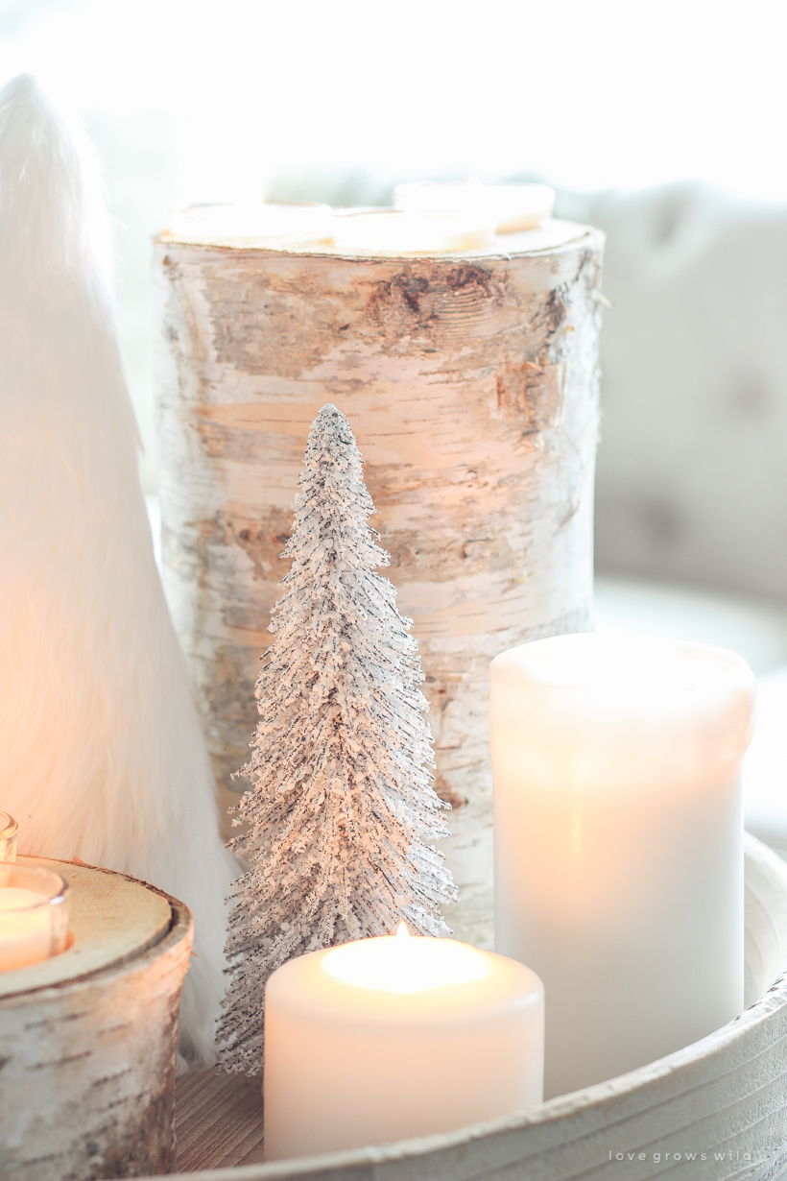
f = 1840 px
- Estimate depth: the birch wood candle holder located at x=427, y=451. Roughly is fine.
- 0.60 meters from the camera.
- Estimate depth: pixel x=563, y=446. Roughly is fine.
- 0.64 meters from the camera.
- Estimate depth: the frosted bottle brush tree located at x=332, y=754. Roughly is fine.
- 0.53 meters from the camera.
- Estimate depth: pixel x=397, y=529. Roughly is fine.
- 0.60 meters from the camera.
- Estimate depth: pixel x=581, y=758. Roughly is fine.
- 0.51 meters from the camera.
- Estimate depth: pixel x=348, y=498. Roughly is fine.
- 0.53 meters from the camera.
